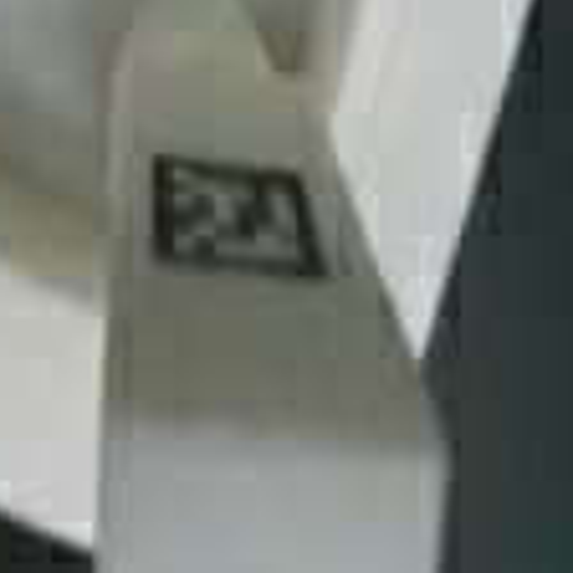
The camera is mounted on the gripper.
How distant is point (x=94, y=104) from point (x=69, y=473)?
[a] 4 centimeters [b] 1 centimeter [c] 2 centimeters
a
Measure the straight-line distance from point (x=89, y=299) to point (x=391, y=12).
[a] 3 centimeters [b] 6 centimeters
b
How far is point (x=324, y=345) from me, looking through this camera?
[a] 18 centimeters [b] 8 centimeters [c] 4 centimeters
b
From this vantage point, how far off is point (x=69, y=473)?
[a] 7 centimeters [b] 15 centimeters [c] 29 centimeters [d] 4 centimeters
b
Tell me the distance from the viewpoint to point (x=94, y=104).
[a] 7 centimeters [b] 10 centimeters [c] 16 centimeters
c
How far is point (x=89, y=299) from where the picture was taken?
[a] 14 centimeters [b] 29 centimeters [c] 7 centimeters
a
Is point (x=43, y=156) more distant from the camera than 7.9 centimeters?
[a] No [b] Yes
b
